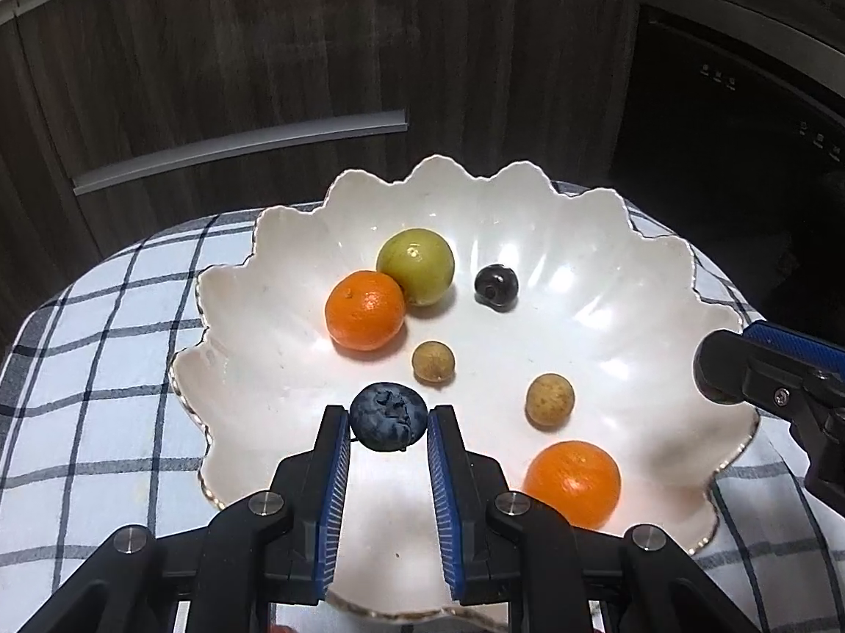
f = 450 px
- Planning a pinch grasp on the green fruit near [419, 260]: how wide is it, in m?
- roughly 0.045 m
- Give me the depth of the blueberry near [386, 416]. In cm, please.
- It's 11.8 cm away.
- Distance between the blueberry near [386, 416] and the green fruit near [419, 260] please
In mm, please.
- roughly 152 mm
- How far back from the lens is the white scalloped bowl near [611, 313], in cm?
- It's about 25.6 cm away.
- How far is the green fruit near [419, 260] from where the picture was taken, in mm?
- Around 258 mm.
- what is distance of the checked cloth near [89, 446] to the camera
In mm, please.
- Looks like 218 mm.
